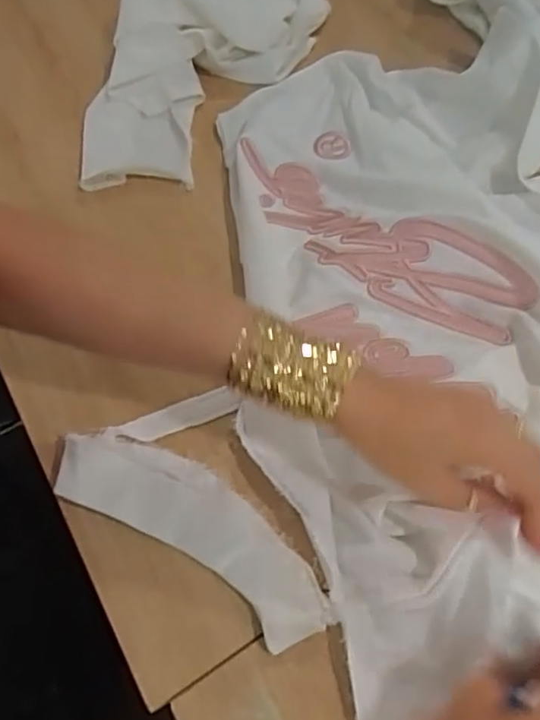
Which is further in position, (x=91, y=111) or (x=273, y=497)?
(x=91, y=111)

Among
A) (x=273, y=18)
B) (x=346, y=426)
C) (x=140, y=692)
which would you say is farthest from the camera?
(x=273, y=18)

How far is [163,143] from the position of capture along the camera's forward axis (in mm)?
561

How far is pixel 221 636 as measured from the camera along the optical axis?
38.4 centimetres

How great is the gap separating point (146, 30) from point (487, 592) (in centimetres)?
57.1

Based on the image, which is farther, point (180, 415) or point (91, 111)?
point (91, 111)

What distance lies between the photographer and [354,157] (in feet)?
1.784

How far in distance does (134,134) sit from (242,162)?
4.81 inches

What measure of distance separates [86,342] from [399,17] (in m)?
0.521

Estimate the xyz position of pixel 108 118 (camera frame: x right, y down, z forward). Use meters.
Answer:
(-0.161, -0.242, 0.576)

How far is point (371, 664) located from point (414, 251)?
0.955 ft

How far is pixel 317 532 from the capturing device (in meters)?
0.376

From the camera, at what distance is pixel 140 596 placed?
0.399 metres

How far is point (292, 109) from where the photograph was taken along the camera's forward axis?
560 millimetres

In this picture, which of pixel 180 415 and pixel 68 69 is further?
pixel 68 69

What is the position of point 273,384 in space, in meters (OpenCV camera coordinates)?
(0.002, 0.013, 0.332)

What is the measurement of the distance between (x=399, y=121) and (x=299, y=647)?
1.499 feet

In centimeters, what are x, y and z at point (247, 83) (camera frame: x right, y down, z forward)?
(-2.3, -28.8, 59.3)

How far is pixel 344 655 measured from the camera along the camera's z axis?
0.367 m

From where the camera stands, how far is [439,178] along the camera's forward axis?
498 mm

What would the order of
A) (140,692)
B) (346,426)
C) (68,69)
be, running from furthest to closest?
(68,69)
(140,692)
(346,426)

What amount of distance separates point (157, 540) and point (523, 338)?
1.001ft

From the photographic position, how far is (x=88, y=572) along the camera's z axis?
0.406m
